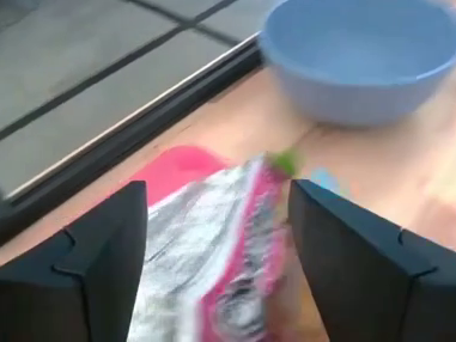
The bin seen at (360, 55), left or right of the fingertips, and how much? I need it in cm. 14.8 to the right
How far should the end effector advance along its axis to be level with the bin seen at (360, 55)? I need it in cm. Leave out the unit. 26.4
